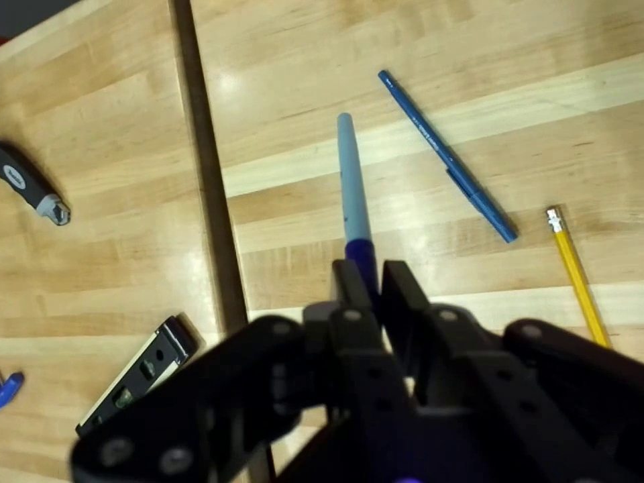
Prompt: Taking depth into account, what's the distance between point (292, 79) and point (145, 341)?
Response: ~314 mm

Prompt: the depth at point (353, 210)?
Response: Its depth is about 192 mm.

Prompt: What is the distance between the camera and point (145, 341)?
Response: It's roughly 518 mm from the lens.

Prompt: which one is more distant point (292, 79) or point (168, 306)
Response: It's point (168, 306).

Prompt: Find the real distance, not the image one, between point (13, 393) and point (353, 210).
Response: Around 626 mm.

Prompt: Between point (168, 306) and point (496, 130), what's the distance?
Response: That's roughly 346 mm.

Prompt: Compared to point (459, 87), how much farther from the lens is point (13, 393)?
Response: About 265 mm further away.

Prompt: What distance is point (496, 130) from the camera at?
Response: 340 mm, roughly.

